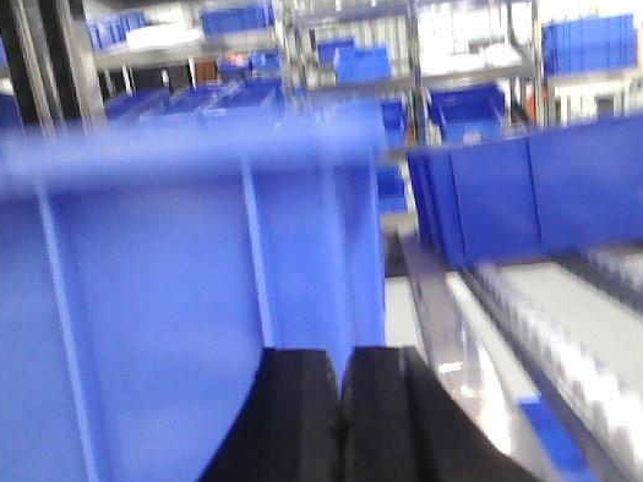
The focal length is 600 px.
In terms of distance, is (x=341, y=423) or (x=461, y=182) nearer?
(x=341, y=423)

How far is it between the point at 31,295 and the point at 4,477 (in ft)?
0.213

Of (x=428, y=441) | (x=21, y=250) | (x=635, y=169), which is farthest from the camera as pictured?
(x=635, y=169)

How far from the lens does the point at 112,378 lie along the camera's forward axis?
7.73 inches

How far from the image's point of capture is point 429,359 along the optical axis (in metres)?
0.417

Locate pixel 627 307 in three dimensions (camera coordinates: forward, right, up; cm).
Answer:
(65.6, 33.0, -7.2)

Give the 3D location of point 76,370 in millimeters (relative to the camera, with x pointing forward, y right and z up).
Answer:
(188, -74, -39)

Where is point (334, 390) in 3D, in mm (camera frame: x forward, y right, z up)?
(101, 2, -25)

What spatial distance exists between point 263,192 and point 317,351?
7.8 cm

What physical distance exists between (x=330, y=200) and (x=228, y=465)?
0.106 m

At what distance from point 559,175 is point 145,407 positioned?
685 mm

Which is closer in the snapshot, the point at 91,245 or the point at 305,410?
the point at 305,410

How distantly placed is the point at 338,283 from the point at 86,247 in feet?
0.248

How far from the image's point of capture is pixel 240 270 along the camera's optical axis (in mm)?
182

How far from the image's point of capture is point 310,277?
0.185m

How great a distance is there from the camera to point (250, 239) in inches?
6.93

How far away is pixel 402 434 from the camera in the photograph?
0.089 meters

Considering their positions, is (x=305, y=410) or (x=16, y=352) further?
(x=16, y=352)

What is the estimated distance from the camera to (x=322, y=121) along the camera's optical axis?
17.7 centimetres

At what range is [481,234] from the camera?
0.790m

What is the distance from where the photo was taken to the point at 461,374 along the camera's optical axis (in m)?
0.372

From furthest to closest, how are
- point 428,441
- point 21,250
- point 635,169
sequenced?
point 635,169 → point 21,250 → point 428,441

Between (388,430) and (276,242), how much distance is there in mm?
100
